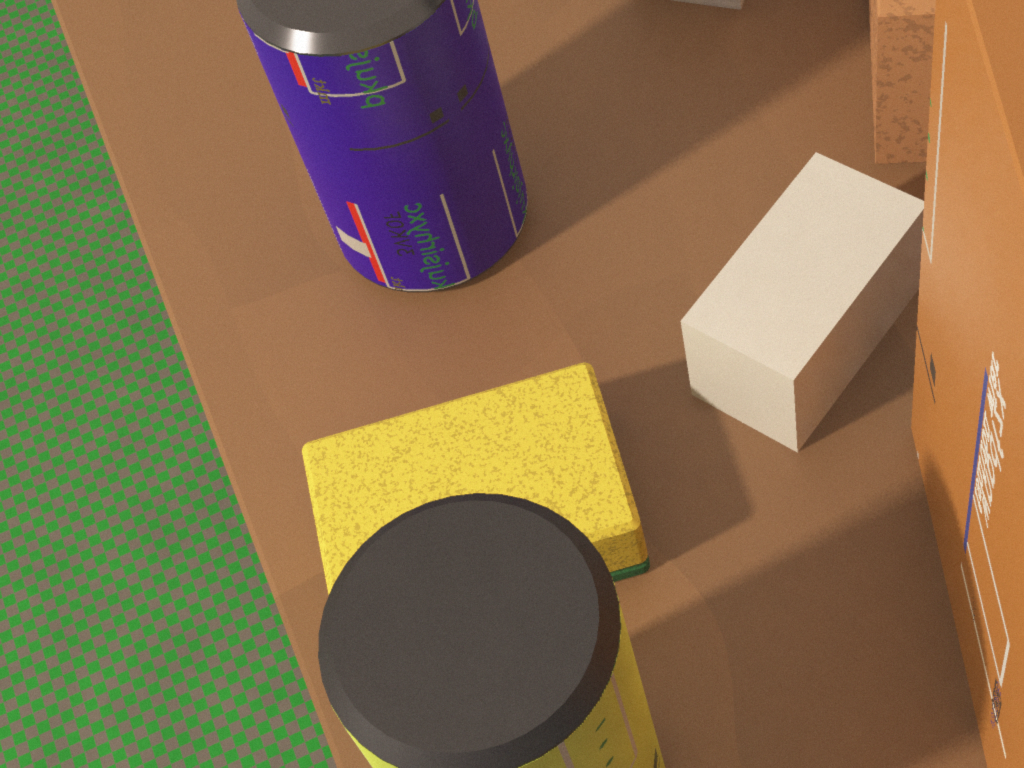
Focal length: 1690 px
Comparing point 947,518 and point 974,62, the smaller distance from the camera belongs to point 974,62.
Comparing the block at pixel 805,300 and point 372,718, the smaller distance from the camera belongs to point 372,718.
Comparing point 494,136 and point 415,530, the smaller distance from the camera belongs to point 415,530.
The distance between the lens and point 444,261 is fifty-four centimetres.
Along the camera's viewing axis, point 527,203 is fifty-seven centimetres out.
